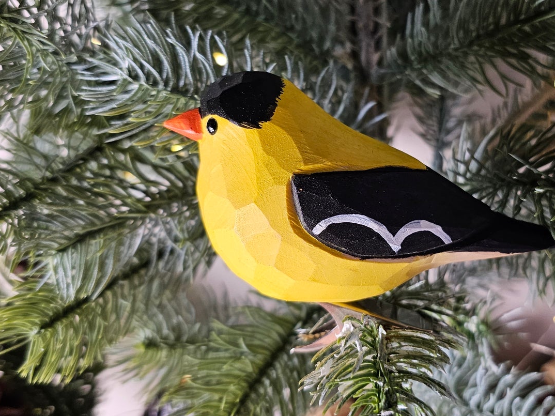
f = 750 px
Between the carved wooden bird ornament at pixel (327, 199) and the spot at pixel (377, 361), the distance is 45mm.
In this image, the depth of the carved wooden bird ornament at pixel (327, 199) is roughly 190mm.
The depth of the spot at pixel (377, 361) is 196mm.
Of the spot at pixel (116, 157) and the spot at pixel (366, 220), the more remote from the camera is the spot at pixel (116, 157).
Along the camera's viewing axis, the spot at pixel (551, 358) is 278mm out.
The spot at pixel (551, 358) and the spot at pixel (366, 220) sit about 125mm from each other.
